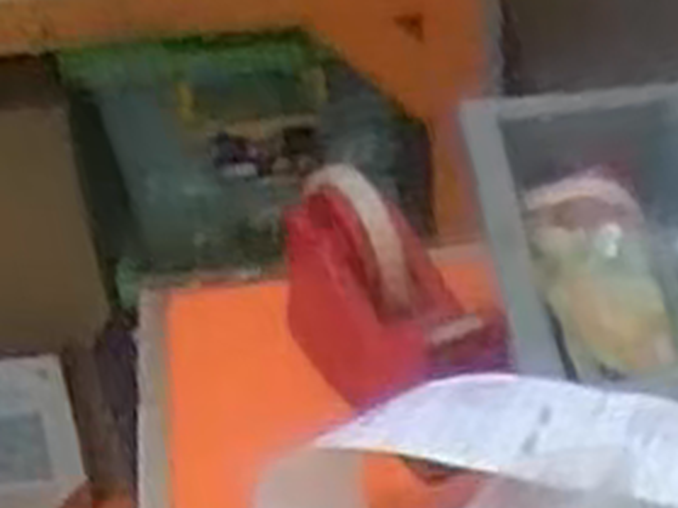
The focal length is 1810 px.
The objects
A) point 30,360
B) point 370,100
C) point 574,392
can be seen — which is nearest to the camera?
point 574,392

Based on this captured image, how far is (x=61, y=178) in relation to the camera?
1.386 m

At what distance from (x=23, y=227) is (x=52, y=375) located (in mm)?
149

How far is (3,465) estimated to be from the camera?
1.558 metres

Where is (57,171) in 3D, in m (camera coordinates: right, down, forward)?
(-0.211, -0.062, 1.383)

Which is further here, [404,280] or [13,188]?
[13,188]

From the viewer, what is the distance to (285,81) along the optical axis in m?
1.320

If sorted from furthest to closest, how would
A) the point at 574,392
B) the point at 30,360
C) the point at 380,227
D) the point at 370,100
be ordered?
1. the point at 30,360
2. the point at 370,100
3. the point at 380,227
4. the point at 574,392

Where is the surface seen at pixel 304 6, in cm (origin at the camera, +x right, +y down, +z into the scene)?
(-2.2, -16.5, 121.7)

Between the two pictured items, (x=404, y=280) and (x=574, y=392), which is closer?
(x=574, y=392)

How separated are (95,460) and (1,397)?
0.100m

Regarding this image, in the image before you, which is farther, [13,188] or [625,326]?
[13,188]

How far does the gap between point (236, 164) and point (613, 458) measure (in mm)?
703

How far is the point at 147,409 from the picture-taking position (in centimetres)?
85.1

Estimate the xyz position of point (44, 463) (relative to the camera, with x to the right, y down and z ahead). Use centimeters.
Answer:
(-24.8, 17.7, 155.0)

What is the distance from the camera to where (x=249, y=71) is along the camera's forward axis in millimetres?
1307

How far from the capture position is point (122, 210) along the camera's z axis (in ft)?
4.602

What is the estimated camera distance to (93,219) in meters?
1.413

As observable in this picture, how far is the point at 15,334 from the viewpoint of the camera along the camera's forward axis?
1.490m

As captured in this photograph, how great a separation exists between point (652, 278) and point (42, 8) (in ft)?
1.425

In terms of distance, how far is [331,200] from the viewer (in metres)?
0.855

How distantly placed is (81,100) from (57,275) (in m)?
0.179

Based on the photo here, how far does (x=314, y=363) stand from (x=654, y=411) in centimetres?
21.9
